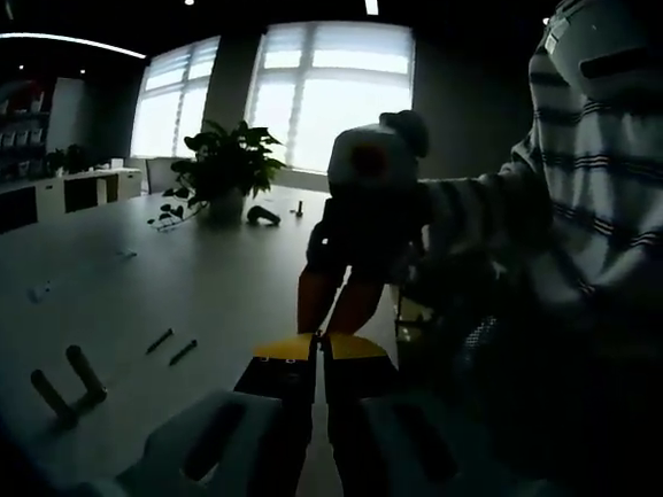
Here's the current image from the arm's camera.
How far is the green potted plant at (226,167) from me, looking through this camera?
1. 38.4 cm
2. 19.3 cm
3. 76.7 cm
3.
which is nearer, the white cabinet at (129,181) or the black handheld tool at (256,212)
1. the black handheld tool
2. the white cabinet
1.
